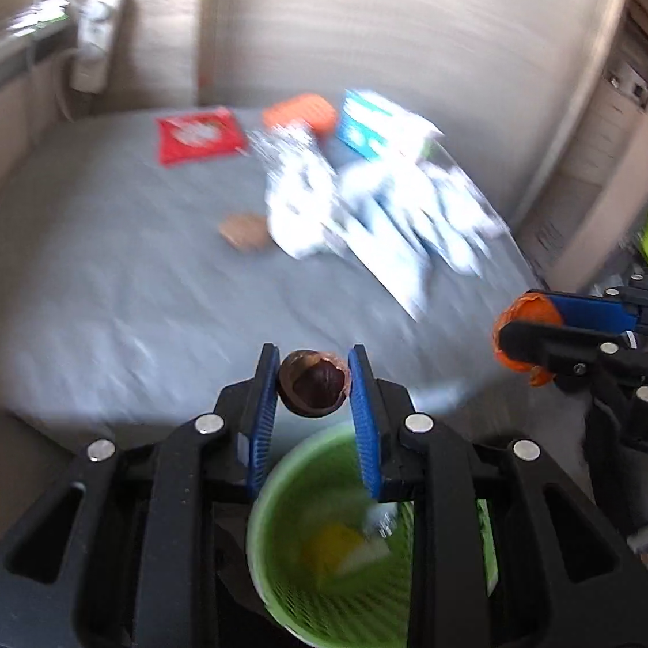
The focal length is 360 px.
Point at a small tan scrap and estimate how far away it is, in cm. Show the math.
Location: (245, 230)
Endpoints: (219, 233), (268, 230)
Span in pixels = √((268 - 219)² + (233 - 230)²) = 49 px
Physical span ≈ 3.6 cm
Depth = focal length · physical span / span in pixels = 360 · 3.6 / 49 = 26.4 cm
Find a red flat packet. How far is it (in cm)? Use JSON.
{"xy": [197, 135], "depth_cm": 36.2}
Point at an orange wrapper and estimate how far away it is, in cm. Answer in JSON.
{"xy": [299, 113], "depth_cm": 38.4}
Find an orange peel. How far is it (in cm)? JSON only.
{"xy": [520, 311], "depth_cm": 13.8}
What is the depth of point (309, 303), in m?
0.239
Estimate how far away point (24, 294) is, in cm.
20.2
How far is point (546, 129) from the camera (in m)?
0.599
